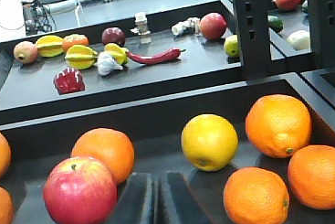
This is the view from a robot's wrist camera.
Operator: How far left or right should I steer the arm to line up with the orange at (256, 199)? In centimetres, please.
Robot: Right: 11.5 cm
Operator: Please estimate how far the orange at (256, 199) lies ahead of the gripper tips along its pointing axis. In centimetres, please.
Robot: 33.5 cm
